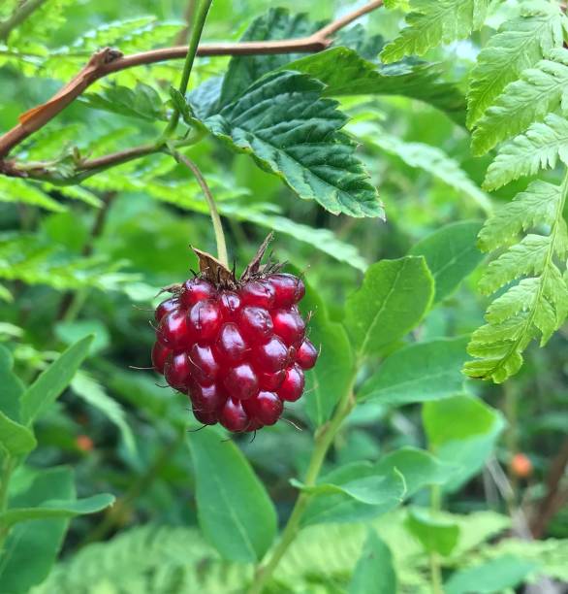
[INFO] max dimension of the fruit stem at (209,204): 2cm
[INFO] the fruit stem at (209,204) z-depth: 16cm
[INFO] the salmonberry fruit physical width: 2cm
